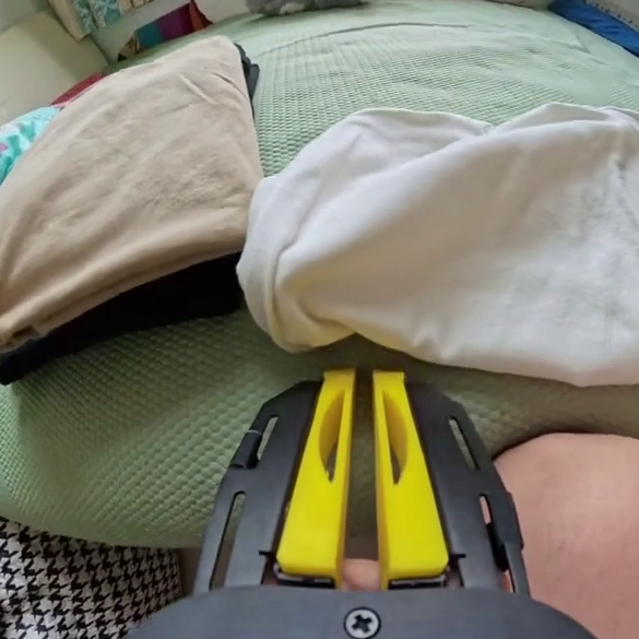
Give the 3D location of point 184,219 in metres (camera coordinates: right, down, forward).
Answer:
(-0.072, -0.055, 0.154)

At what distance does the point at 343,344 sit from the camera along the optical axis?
162mm

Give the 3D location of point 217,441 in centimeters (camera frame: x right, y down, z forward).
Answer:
(-5.9, 6.5, 15.8)

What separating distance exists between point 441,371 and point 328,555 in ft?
0.399

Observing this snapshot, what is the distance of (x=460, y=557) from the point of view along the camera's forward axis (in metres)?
0.049

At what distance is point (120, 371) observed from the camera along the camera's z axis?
0.184 meters

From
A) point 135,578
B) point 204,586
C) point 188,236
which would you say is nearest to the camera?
point 204,586

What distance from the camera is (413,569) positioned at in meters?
0.049

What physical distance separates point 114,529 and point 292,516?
20.8 cm

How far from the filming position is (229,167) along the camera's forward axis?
0.167 meters

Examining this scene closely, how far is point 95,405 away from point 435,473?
218 mm

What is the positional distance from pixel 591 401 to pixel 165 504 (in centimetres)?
26.4

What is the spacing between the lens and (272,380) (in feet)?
0.541

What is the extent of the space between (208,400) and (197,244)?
0.085 meters

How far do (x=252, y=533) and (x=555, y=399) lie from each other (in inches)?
6.19

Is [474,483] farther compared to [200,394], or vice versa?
[200,394]

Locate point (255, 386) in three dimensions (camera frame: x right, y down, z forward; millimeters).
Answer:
(-36, 36, 166)

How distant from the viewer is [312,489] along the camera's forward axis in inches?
2.79

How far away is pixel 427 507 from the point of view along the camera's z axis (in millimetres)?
62

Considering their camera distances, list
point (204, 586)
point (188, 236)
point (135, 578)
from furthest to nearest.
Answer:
point (135, 578)
point (188, 236)
point (204, 586)

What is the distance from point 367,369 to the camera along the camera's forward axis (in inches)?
6.13

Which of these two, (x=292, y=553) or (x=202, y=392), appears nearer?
(x=292, y=553)
